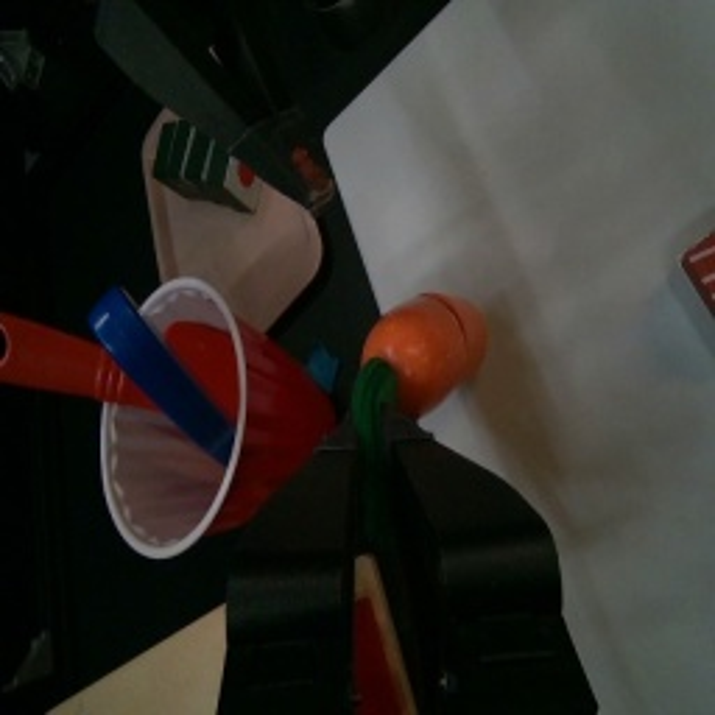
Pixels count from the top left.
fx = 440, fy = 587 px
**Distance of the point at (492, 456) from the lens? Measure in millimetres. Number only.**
235

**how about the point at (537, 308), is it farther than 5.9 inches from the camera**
Yes

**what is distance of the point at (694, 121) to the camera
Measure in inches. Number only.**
8.3

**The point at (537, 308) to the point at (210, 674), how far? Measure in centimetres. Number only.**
20.3

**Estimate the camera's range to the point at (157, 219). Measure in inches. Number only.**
15.5

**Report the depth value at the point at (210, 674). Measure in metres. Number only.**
0.174

